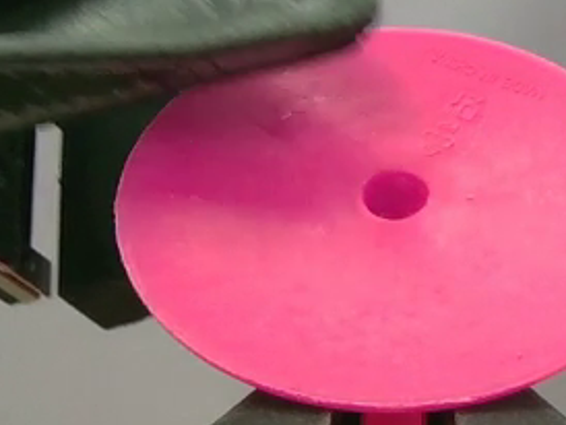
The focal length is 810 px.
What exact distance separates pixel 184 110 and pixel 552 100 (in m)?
0.056

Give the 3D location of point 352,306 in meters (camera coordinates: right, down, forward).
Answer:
(0.009, 0.012, 0.100)

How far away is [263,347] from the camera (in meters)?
0.097

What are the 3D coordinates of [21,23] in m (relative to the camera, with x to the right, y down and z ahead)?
(-0.038, -0.028, 0.125)

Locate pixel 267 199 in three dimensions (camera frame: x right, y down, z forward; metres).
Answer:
(-0.002, -0.002, 0.113)

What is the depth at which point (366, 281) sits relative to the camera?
103mm

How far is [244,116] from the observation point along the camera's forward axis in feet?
0.408

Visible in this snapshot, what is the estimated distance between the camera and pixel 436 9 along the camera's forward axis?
595 mm

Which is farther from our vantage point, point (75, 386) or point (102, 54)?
point (75, 386)

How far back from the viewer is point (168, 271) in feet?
0.349

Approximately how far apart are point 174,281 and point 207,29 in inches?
1.38

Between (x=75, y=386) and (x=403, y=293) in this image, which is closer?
(x=403, y=293)

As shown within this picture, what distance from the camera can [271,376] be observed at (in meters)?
0.094

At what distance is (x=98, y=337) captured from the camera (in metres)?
0.569

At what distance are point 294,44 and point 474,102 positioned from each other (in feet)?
0.097

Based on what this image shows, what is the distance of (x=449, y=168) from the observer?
0.114 meters

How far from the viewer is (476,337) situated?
0.095 m

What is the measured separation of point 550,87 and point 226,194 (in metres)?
0.052

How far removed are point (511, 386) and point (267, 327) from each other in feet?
0.098

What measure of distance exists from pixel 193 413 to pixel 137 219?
0.515 metres
